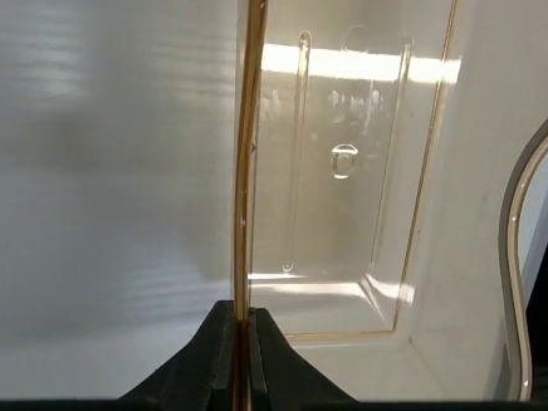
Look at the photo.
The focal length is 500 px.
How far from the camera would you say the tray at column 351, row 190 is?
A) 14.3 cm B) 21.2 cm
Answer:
B)
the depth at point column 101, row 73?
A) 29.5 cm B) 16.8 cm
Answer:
B)
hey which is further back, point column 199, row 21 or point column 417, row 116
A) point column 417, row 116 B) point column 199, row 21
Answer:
A)
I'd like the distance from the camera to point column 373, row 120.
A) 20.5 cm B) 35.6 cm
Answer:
A)
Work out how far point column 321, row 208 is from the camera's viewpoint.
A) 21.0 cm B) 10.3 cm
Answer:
A)
